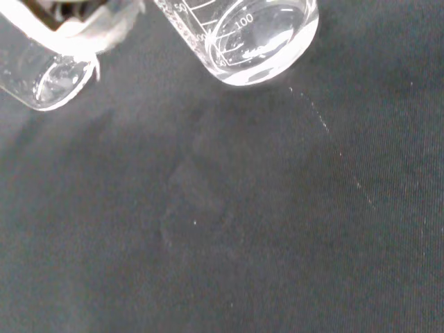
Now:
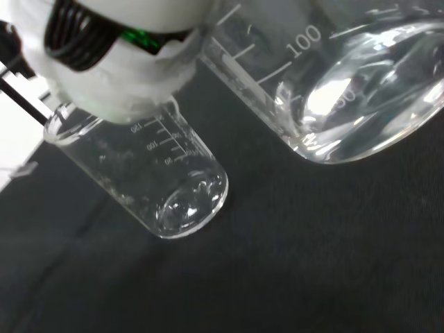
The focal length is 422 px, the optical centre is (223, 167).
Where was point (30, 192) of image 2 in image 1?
out of view
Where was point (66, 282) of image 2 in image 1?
out of view
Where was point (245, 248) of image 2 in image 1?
[103, 112]
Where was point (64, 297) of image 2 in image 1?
out of view
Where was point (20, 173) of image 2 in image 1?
out of view
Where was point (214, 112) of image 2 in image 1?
out of view
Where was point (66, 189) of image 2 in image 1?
out of view
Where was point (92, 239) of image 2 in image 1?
out of view
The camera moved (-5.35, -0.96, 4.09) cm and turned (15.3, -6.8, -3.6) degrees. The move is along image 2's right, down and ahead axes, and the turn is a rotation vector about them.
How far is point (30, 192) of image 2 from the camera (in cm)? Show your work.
Match in image 1: out of view, so can't triangulate
Estimated depth ≈ 44.8 cm
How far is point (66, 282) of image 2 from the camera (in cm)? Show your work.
Match in image 1: out of view, so can't triangulate
Estimated depth ≈ 29.2 cm
